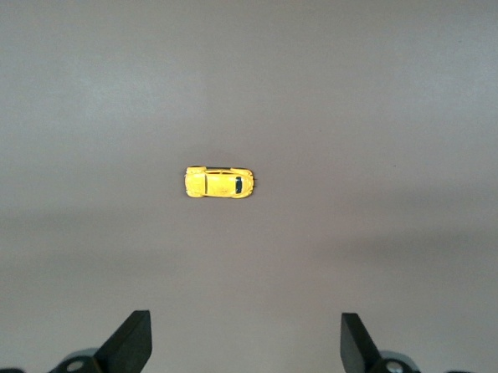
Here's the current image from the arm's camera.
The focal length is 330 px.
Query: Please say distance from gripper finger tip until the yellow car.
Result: The fingertips are 34.7 cm from the yellow car.
